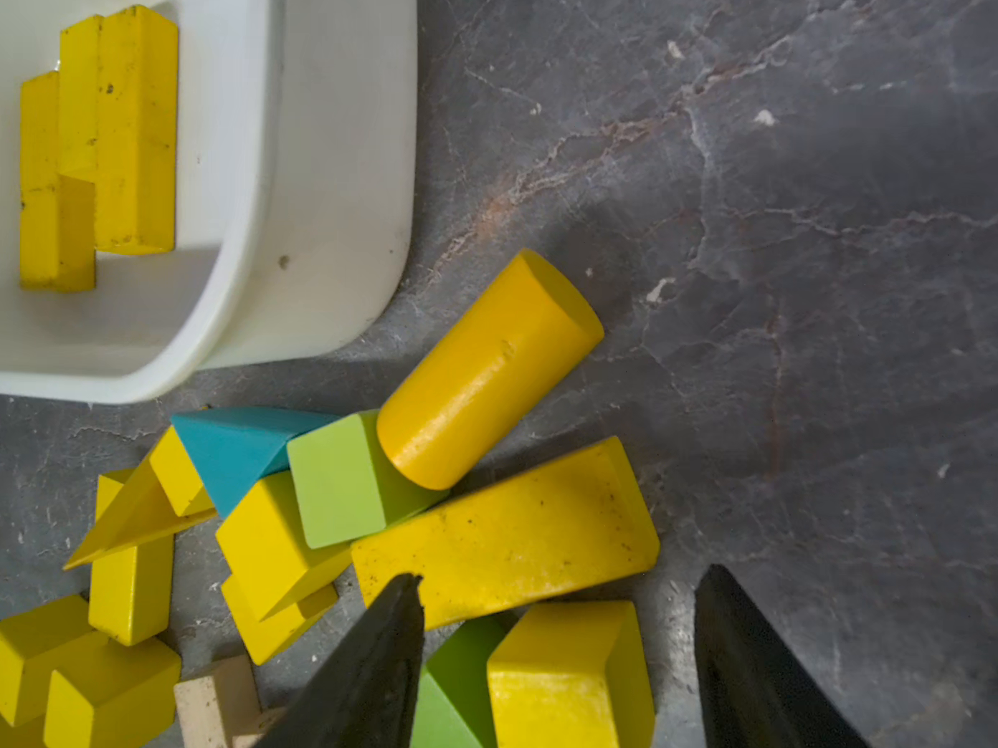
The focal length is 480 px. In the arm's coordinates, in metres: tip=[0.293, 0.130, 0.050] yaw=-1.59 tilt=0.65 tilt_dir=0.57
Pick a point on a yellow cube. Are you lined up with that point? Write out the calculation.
Yellow cube: pixel (568, 689)
Spot straight below the gripper: (595, 564)
Offset right in the picture ≈ -0.002 m
Offset up in the picture ≈ -0.021 m
Picture right, in the arm's axes = (cos(yaw), sin(yaw)) = (cos(-1.59), sin(-1.59)) = (-0.019, -1.000)
Picture up, in the arm's axes = (-sin(yaw), cos(yaw)) = (1.000, -0.019)
Move = offset right × picture right + offset up × picture up = -0.002 × (-0.019, -1.000) + (-0.021) × (1.000, -0.019) = (-0.021, 0.002) m
New position = tip + move = (0.293, 0.130) + (-0.021, 0.002) = (0.272, 0.132) m
Distance to move = √((-0.021)² + 0.002²) = 0.021 m
Lined up (within 0.02 m)? 0.021 ≥ 0.02, so no
